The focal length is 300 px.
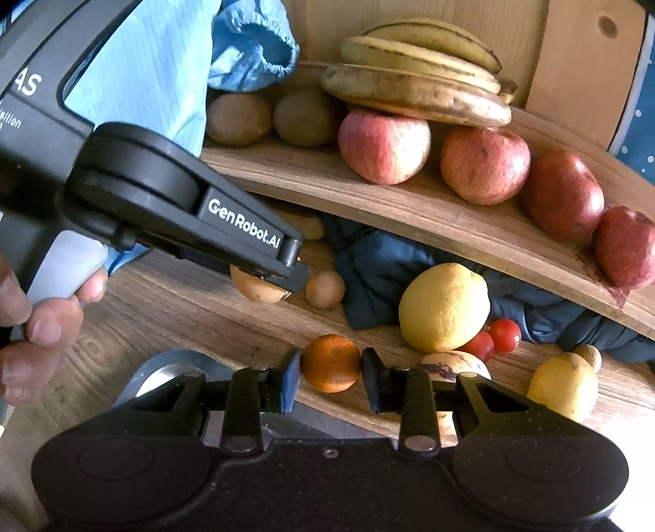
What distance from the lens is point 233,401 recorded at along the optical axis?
0.242ft

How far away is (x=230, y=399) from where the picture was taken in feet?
0.24

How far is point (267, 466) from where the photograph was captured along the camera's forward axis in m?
0.05

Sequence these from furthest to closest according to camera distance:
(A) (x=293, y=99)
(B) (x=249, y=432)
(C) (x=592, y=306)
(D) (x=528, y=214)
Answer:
1. (A) (x=293, y=99)
2. (D) (x=528, y=214)
3. (C) (x=592, y=306)
4. (B) (x=249, y=432)

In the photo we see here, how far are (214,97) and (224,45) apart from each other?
1.97 inches

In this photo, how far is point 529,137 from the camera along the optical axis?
0.622ft

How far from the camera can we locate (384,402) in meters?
0.10

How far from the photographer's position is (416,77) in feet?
0.47

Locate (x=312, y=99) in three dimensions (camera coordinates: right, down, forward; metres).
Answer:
(-0.015, -0.145, 0.213)

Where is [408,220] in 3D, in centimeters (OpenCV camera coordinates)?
(4.9, -4.0, 19.1)

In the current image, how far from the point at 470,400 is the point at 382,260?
0.14 metres

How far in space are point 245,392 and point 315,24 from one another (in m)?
0.30

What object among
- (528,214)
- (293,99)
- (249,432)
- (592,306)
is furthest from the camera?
(293,99)

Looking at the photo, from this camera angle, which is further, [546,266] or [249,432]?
[546,266]

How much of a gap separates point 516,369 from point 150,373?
0.842 feet

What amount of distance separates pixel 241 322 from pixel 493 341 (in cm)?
18.4

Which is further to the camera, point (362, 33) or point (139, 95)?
point (362, 33)

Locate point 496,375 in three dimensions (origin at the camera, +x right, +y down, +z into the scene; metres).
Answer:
(0.119, 0.067, 0.191)

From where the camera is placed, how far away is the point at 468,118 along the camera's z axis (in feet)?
0.50

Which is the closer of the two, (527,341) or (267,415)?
(267,415)

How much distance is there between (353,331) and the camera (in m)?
0.21

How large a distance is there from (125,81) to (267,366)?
9.72 inches

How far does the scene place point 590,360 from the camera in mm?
173
